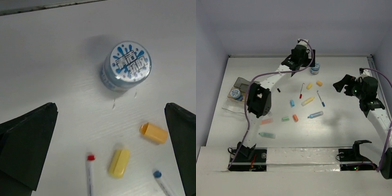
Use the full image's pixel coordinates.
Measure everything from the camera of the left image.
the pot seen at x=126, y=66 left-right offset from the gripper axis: 1.9 cm right
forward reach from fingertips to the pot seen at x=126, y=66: 9.5 cm
